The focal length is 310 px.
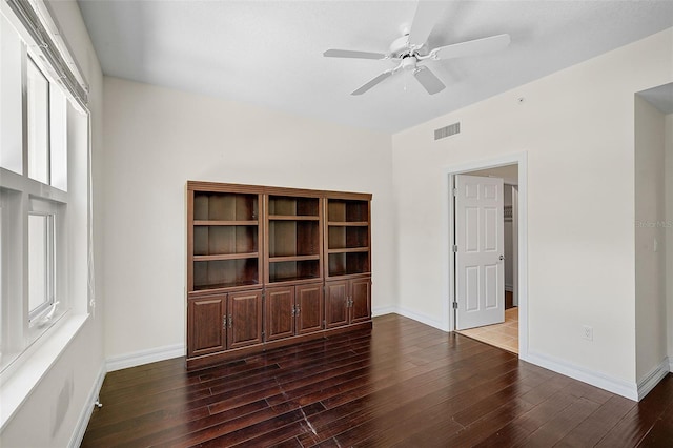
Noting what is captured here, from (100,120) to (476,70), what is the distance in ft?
11.3

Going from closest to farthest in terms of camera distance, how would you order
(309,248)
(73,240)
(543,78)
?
(73,240), (543,78), (309,248)

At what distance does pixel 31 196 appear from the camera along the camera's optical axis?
61.4 inches

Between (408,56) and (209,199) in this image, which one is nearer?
(408,56)

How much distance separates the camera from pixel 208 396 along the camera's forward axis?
2.47m

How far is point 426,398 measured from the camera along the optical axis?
245 centimetres

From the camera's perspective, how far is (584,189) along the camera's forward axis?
8.97ft

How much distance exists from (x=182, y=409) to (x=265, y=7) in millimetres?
2894

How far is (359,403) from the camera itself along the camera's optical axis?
93.4 inches

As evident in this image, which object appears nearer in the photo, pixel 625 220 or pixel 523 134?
pixel 625 220

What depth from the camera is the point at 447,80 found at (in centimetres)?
307

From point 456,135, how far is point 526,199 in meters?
1.20

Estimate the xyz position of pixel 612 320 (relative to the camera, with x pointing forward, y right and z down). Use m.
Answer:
(2.57, 2.29, 0.80)

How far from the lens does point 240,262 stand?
3541 mm

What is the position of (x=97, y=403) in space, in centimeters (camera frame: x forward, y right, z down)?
(231, -179, 134)

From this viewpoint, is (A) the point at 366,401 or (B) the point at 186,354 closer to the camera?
(A) the point at 366,401

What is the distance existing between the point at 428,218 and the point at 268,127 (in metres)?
2.42

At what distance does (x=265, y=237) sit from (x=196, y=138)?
1.32m

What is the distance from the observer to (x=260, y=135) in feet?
12.3

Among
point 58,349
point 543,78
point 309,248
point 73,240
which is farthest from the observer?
point 309,248

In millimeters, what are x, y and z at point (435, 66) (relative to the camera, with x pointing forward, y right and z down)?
(2809, 901, -1425)

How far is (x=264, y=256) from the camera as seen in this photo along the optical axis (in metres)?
3.34

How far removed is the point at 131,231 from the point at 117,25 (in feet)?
5.78
